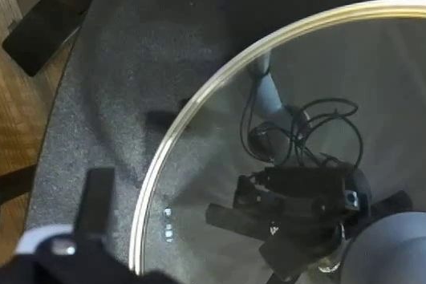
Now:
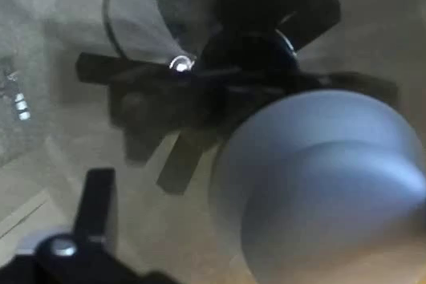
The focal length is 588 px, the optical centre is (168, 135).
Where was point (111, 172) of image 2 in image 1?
on the gripper
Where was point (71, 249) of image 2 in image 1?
on the gripper
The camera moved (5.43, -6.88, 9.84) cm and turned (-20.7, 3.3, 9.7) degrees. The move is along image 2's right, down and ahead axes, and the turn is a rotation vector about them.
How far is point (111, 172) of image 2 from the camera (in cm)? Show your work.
In image 1: it moves with the camera, so can't triangulate
Depth by eye ≈ 15.2 cm
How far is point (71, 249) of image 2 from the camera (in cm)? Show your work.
In image 1: it moves with the camera, so can't triangulate
Depth by eye ≈ 11.5 cm
